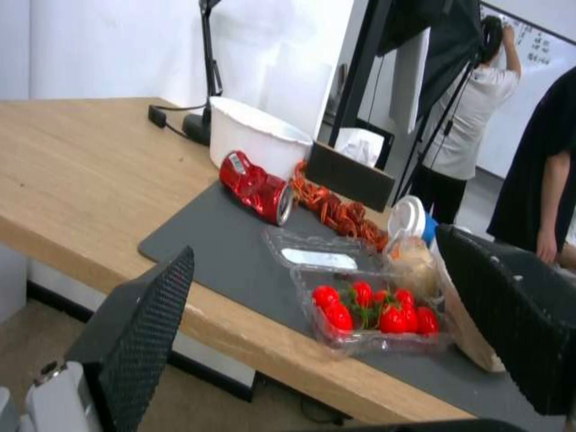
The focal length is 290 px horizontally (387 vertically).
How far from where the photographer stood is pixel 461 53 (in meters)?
1.261

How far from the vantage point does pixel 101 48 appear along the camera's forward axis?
858 millimetres

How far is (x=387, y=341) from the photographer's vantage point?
294mm

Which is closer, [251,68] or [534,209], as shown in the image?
[251,68]

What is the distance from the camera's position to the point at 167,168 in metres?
0.485

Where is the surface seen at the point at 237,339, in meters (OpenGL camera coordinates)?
(-0.045, -0.077, -0.258)

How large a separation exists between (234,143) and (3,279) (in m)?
1.014

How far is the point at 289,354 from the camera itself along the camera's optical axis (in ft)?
0.855

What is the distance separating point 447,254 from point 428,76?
1.329 m

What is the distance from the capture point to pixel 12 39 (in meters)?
0.794

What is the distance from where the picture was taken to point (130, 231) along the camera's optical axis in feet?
1.025

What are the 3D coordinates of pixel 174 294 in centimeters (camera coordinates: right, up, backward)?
(-3.7, -1.7, -9.4)

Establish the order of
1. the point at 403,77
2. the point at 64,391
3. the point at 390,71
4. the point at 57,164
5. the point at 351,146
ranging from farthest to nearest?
the point at 390,71 > the point at 403,77 > the point at 351,146 > the point at 57,164 > the point at 64,391

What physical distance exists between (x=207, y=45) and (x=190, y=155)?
0.897ft

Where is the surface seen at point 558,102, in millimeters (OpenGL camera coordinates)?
(1178, 400, -1270)

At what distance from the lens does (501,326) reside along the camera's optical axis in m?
0.082

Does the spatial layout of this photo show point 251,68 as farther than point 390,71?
No

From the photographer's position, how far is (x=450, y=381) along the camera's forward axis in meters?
0.307

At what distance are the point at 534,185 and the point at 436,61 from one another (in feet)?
2.152

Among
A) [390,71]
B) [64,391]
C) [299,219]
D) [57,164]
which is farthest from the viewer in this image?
[390,71]

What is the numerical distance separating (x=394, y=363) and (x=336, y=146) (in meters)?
0.562

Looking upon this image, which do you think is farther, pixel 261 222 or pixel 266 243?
pixel 261 222

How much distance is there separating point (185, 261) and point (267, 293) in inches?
8.65
